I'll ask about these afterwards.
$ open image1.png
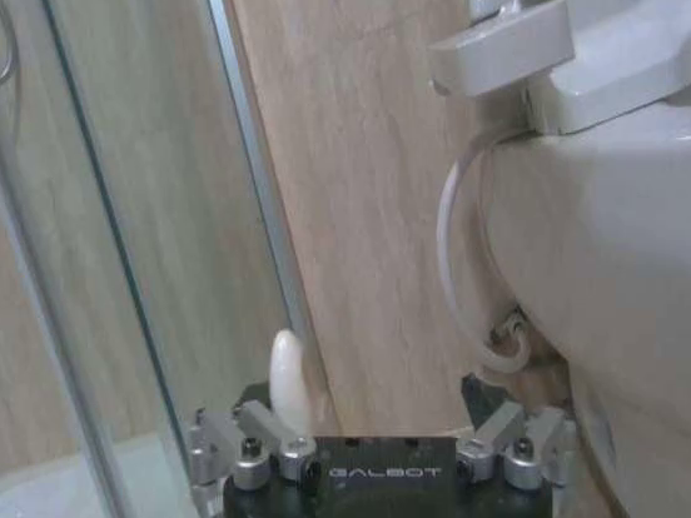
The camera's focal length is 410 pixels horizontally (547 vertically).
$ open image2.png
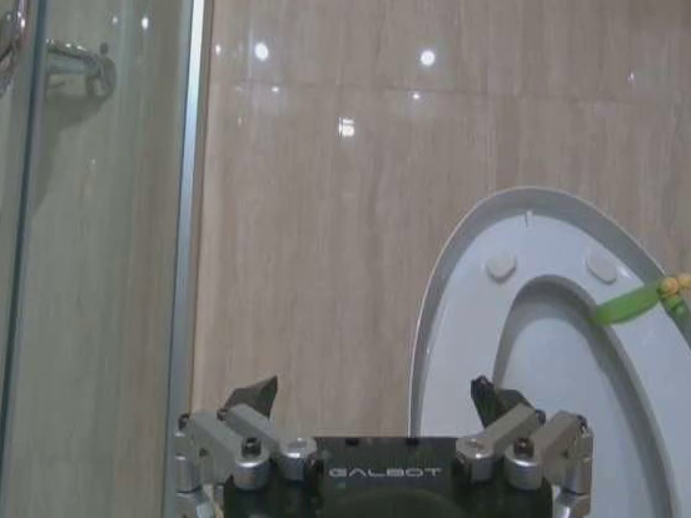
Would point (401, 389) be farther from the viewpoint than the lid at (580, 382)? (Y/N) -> Y
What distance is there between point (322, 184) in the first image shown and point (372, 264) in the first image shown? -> distance from point (322, 184) in the first image shown to point (372, 264) in the first image shown is roughly 15.1 centimeters
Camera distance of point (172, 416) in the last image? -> The estimated depth of point (172, 416) in the last image from the camera is 76.3 centimeters.
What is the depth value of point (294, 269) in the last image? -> The distance from the camera to point (294, 269) in the last image is 80.0 centimeters.
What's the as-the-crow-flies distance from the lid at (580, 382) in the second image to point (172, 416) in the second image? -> The lid at (580, 382) in the second image and point (172, 416) in the second image sit about 68.3 centimeters from each other.
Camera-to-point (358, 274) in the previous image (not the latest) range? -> The camera's distance to point (358, 274) in the previous image (not the latest) comes out to 80.2 centimeters.
